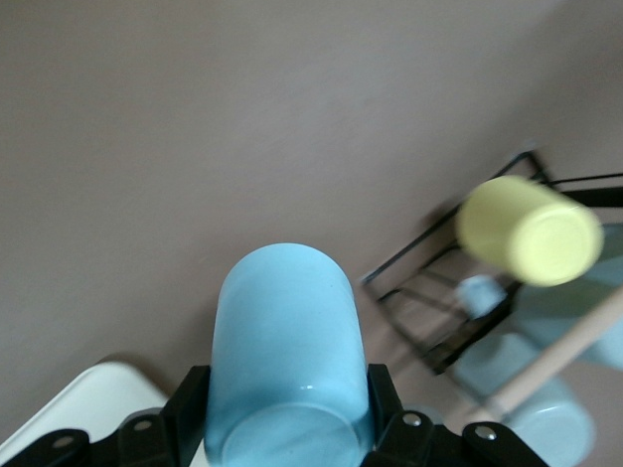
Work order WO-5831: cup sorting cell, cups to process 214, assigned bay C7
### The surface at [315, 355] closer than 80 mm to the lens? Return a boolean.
False

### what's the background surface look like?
plain, greyish, smooth

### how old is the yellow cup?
can't tell from the photo

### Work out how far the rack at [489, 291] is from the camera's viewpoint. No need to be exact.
330 mm

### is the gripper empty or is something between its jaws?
There's something between the jaws.

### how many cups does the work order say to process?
214 cups

